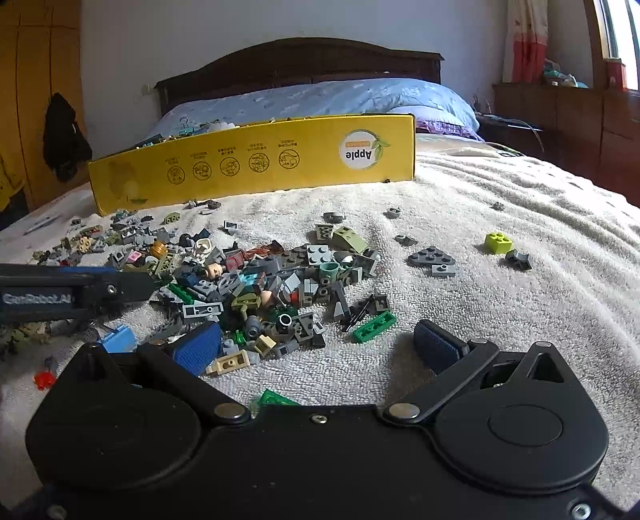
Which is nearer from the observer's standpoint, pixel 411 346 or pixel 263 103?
pixel 411 346

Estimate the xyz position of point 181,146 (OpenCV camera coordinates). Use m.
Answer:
(-0.186, -0.143, 0.356)

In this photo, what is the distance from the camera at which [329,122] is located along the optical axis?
36.1cm

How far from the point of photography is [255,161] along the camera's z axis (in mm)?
379

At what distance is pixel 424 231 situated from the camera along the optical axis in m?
0.238

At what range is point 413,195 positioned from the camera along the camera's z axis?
32.9cm

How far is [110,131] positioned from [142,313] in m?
2.785

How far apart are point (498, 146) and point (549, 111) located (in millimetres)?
925

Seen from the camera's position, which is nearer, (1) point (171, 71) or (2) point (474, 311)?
(2) point (474, 311)

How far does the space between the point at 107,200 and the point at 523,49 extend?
8.210 ft

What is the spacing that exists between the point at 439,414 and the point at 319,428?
25mm

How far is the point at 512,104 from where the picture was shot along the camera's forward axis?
1.596 m

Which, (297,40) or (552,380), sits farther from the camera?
(297,40)

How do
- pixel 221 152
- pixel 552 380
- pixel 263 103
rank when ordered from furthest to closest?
pixel 263 103 > pixel 221 152 > pixel 552 380

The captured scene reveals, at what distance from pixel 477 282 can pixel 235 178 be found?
0.330m

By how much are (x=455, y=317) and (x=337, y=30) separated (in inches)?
88.58

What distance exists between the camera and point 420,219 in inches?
10.34

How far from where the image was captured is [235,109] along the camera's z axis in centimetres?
159.0

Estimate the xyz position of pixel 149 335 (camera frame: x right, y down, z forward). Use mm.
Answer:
(-99, 49, 150)

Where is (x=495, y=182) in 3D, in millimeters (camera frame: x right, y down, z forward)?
(241, -94, 348)

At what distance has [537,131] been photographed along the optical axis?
46.29 inches

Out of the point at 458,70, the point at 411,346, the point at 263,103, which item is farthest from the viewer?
the point at 458,70

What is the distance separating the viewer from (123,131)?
204.2 cm
